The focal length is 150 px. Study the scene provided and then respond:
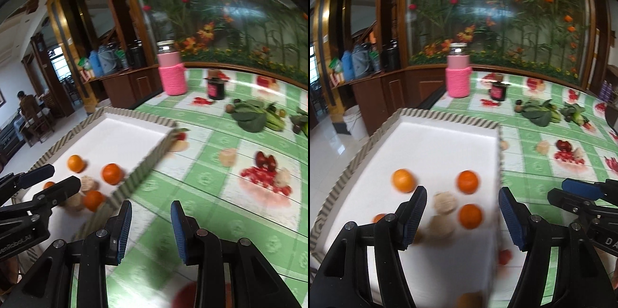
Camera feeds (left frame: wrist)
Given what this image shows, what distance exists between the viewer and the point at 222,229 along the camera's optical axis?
140mm

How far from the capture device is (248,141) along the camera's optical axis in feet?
0.774

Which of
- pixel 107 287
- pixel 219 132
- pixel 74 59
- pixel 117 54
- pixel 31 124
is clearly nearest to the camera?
pixel 107 287

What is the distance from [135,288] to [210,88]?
1.515ft

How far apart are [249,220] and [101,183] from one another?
0.737ft

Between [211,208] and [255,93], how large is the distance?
1.451ft

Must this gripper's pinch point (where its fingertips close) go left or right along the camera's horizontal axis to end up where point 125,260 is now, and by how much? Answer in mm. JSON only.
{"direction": "left", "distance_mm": 28}

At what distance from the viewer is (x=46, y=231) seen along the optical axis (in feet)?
0.231

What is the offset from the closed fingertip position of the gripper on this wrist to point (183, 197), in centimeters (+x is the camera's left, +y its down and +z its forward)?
(-4.3, 0.8, 5.9)

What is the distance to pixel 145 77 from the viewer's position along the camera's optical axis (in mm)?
1312

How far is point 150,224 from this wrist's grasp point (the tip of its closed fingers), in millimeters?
53

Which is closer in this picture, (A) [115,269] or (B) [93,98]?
(A) [115,269]

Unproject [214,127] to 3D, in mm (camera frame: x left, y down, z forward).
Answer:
(-127, -57, 283)

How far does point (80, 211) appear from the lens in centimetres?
19.0

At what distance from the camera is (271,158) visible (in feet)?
0.574

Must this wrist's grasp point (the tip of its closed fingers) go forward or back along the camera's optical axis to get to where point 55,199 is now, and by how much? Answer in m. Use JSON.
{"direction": "back", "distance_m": 0.024}

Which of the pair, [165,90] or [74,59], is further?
[74,59]

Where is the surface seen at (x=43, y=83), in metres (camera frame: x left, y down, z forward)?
(3.203, -2.206, 3.006)

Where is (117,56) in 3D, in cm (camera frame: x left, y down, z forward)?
(37.5, -107.1, 128.7)

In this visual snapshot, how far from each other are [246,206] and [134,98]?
147.9 centimetres

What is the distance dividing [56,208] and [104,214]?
114mm

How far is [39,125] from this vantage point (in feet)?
7.743

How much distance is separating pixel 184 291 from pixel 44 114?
3.419 m

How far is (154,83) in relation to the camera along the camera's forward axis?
1.368 metres

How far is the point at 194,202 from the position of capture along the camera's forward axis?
0.175 m

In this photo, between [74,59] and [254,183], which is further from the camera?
[74,59]

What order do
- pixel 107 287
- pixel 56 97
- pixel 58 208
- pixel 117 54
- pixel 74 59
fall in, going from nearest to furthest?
1. pixel 107 287
2. pixel 58 208
3. pixel 117 54
4. pixel 74 59
5. pixel 56 97
